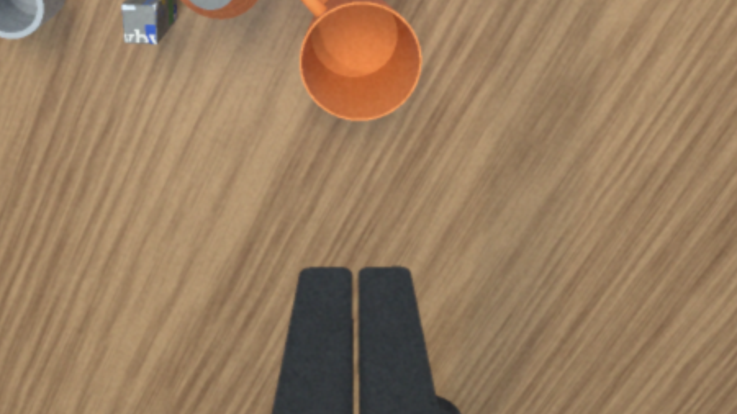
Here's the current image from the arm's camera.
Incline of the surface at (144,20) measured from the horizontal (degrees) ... 0
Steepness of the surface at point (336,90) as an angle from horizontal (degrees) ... 85
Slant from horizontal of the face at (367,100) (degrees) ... 85
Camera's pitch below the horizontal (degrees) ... 63
